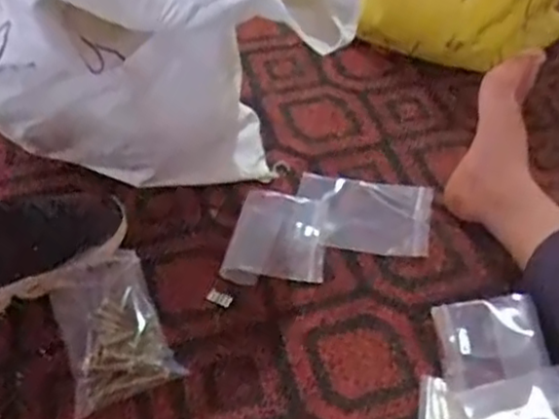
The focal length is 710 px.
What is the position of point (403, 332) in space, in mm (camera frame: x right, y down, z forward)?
(118, 117, 672)

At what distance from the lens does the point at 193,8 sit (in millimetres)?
553

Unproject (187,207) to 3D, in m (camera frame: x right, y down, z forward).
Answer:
(-0.102, -0.003, 0.787)

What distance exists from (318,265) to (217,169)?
157 mm

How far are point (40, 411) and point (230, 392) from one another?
0.523 ft

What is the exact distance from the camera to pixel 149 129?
0.73 meters

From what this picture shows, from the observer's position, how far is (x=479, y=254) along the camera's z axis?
73.2 centimetres

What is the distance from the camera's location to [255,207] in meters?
0.75

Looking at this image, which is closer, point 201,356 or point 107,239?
point 201,356

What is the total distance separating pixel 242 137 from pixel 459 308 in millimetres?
302

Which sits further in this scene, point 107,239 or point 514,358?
point 107,239

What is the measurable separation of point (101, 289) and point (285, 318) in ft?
0.58

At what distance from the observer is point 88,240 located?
716 millimetres

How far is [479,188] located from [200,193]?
0.988 feet

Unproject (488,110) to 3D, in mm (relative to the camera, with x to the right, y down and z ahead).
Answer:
(214, -101, 712)

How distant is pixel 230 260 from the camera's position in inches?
27.51

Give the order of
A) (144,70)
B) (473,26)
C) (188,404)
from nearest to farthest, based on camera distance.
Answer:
1. (188,404)
2. (144,70)
3. (473,26)

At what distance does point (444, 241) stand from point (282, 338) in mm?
204

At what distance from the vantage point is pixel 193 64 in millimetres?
711

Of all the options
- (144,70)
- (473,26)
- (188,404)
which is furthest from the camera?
(473,26)

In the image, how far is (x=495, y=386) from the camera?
1.993 feet

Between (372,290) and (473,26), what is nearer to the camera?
(372,290)

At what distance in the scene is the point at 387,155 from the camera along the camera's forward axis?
84.0 cm
